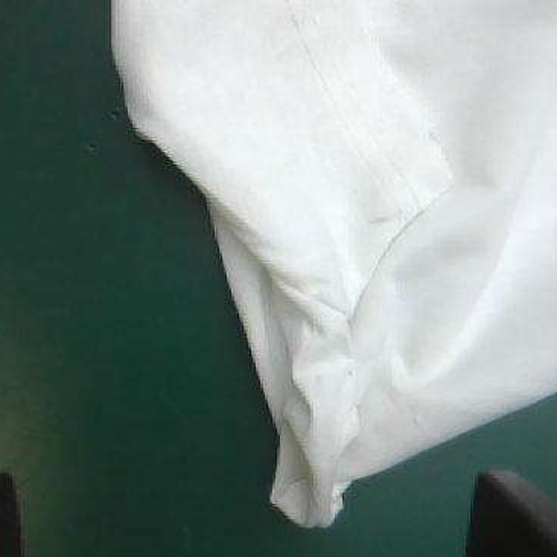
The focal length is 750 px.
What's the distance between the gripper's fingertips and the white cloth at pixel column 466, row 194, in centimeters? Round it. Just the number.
17
